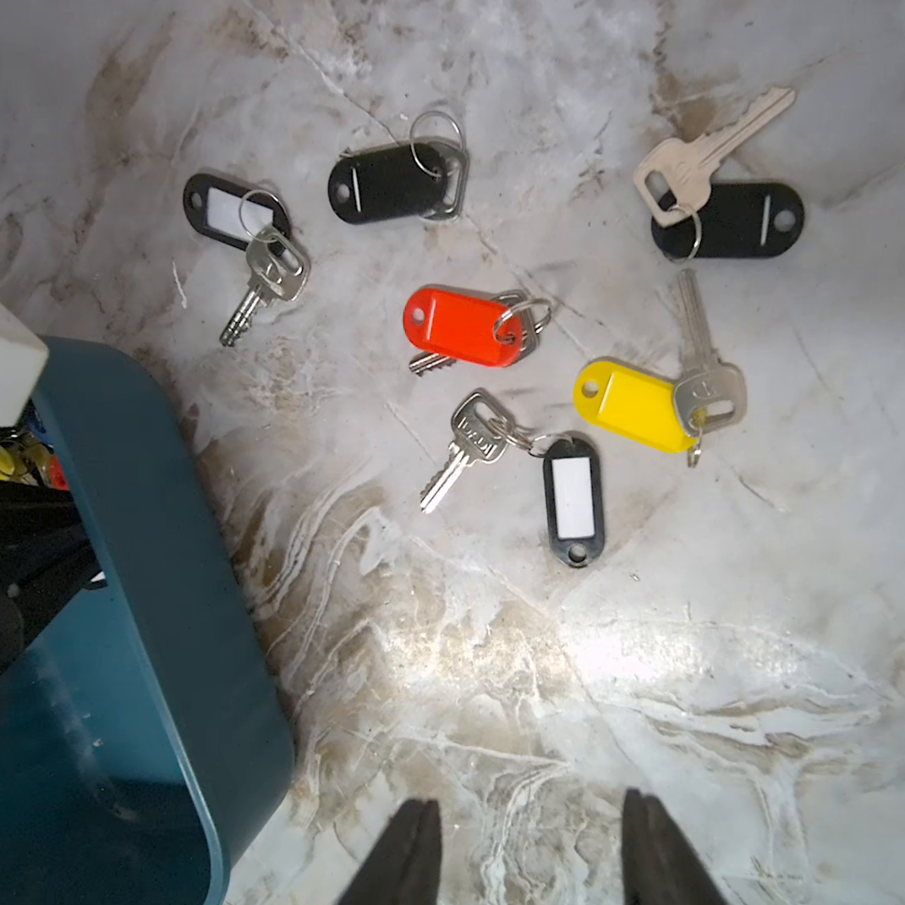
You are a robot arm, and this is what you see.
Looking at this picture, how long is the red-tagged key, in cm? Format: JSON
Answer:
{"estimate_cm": 5.0}
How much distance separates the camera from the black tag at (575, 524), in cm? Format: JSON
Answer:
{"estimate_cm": 22.3}
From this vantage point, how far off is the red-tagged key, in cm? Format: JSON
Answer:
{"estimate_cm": 21.7}
